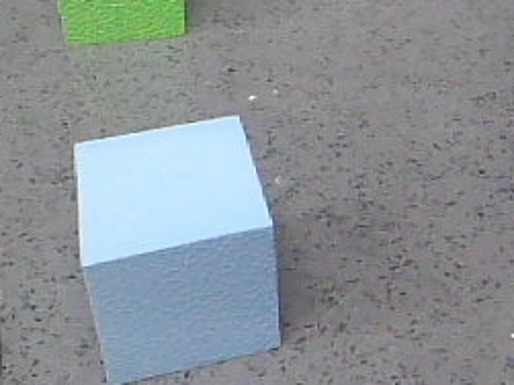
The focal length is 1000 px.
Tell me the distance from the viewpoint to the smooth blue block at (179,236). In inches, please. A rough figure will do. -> 13 inches
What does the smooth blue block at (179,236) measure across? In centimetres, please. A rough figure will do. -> 6 centimetres
